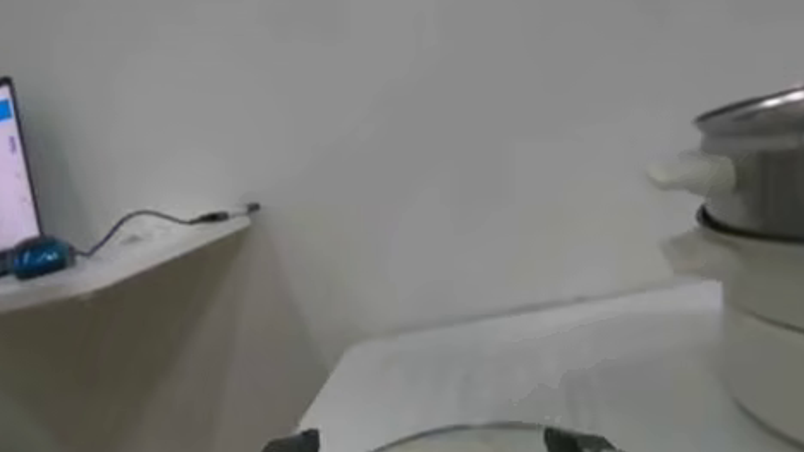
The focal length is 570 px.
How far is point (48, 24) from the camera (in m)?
0.736
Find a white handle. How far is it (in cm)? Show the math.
Pixel: (698, 172)
Opposite edges: (650, 166), (733, 179)
Span in the image = sqrt((733 - 650)**2 + (179 - 166)**2) = 84 px
Physical span ~ 5.5 cm
Distance from the camera = focal length * physical span / span in the image = 570 * 5.5 / 84 = 37.3 cm
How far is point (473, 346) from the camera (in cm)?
69.4
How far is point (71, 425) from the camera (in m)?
0.922
